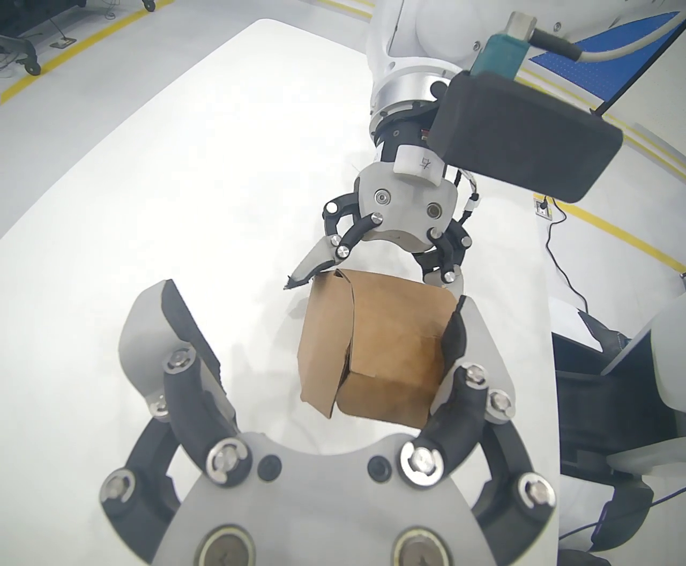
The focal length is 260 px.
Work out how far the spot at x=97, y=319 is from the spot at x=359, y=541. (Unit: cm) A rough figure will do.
25 centimeters.
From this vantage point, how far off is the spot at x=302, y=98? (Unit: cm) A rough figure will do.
39 centimeters.
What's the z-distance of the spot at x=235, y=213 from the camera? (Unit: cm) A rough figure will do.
27 centimeters.
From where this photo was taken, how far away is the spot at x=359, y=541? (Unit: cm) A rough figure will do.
5 centimeters.
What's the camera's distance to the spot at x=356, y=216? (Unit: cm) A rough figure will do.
19 centimeters.
